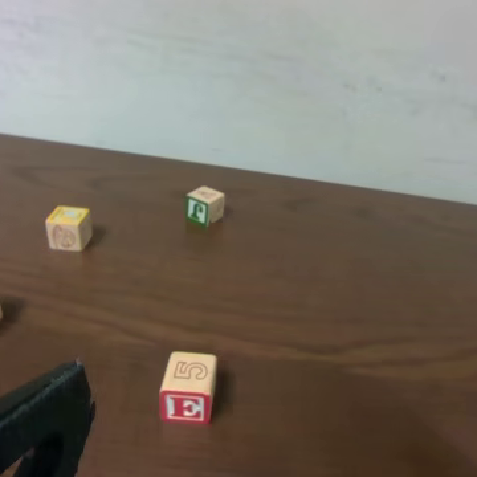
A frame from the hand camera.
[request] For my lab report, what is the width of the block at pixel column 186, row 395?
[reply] roughly 0.030 meters
